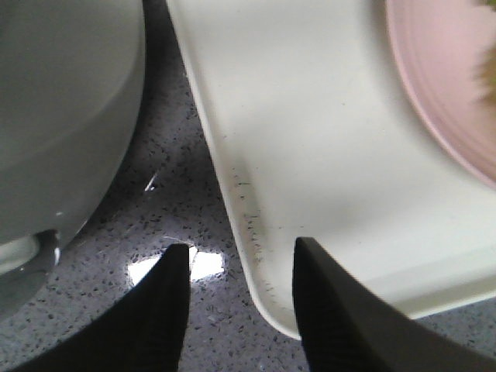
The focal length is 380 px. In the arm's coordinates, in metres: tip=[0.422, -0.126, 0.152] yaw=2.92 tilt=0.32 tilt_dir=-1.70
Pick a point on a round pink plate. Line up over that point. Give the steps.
Round pink plate: pixel (442, 39)
Going straight down, the gripper lands at: (240, 222)
Offset right in the picture ≈ 0.099 m
Offset up in the picture ≈ 0.093 m
Picture right, in the arm's axes = (cos(yaw), sin(yaw)) = (cos(2.92), sin(2.92)) = (-0.976, 0.220)
Picture up, in the arm's axes = (-sin(yaw), cos(yaw)) = (-0.220, -0.976)
Move = offset right × picture right + offset up × picture up = 0.099 × (-0.976, 0.220) + 0.093 × (-0.220, -0.976) = (-0.117, -0.069) m
Target = tip + move = (0.422, -0.126) + (-0.117, -0.069) = (0.305, -0.195) m
Length of the move = √((-0.117)² + (-0.069)²) = 0.136 m
Lined up before moving (within 0.02 m)? 0.136 ≥ 0.02, so no
